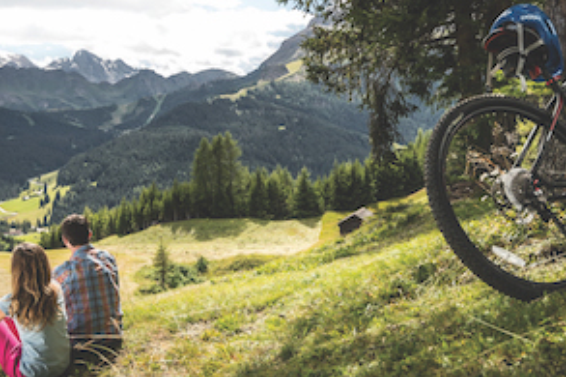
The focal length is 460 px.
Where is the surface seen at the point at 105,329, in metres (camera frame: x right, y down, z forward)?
(-2.04, 1.60, 5.83)

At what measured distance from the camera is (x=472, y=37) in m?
12.2

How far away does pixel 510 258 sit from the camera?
3422 mm

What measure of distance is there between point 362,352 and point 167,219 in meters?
69.7

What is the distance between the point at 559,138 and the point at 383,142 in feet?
36.9

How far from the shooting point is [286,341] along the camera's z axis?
181 inches

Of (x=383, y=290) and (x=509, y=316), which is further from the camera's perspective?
(x=383, y=290)

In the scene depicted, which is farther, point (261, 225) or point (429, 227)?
point (261, 225)

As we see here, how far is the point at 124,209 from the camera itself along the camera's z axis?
2949 inches

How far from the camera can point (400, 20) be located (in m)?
11.4

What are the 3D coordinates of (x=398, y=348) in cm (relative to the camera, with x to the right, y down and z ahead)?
(81, 107, 325)

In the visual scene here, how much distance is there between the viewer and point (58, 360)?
5.31 metres

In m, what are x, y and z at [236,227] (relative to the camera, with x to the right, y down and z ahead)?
(-5.68, 4.59, 61.47)

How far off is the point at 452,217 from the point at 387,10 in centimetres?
1001

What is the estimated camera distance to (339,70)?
14588 millimetres

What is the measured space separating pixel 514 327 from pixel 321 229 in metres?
55.5

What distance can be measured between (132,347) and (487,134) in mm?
4611

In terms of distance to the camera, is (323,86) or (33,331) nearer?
(33,331)

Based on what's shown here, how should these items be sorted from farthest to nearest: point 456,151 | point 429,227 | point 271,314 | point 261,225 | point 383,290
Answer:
point 261,225
point 429,227
point 271,314
point 383,290
point 456,151

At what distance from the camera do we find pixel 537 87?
13.1 feet

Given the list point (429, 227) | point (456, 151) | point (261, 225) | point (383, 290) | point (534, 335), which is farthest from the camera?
point (261, 225)

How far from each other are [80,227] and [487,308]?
515 cm

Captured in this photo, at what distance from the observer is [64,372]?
5.42 meters
